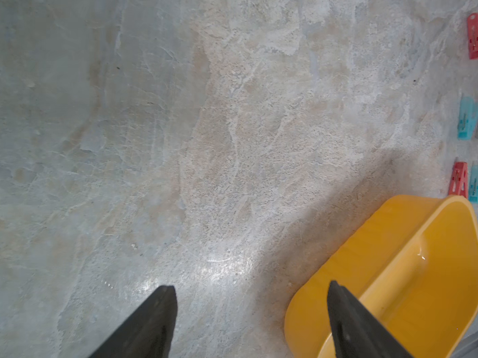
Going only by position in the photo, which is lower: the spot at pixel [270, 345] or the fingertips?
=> the spot at pixel [270, 345]
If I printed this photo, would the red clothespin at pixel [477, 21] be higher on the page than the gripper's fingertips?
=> yes
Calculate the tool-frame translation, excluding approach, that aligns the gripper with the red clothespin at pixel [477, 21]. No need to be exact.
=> right: 31 cm; up: 11 cm
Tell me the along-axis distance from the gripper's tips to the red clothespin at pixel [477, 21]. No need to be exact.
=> approx. 30 cm
